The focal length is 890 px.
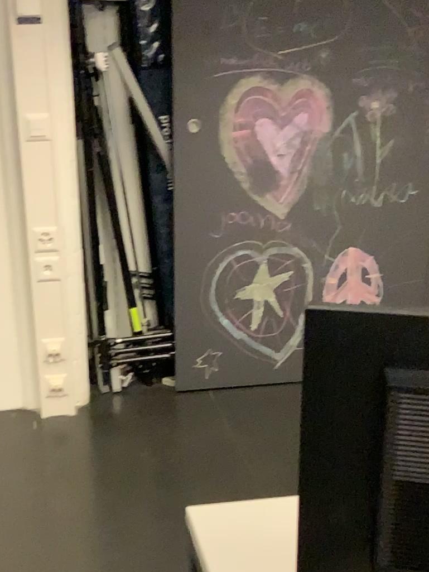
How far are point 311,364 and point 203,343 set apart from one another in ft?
8.79

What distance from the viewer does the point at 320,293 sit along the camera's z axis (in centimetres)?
351

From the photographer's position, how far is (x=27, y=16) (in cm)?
296

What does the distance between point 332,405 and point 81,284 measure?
8.84ft

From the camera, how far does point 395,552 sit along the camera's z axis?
3.02 feet

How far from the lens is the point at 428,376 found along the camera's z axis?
0.85 m

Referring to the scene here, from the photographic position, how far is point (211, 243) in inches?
135

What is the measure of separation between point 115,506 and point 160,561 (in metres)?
0.33

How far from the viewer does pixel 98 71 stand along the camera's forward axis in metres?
3.44

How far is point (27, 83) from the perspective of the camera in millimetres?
3022

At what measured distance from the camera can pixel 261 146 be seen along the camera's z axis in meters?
3.34

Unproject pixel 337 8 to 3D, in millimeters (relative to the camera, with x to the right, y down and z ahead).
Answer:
(430, -978, 3247)

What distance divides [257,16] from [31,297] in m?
1.28

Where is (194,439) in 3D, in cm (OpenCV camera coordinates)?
(-7, 55, 318)

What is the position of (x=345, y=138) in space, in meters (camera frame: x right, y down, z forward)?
(0.49, -0.55, 3.40)

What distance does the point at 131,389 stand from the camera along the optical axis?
11.7ft
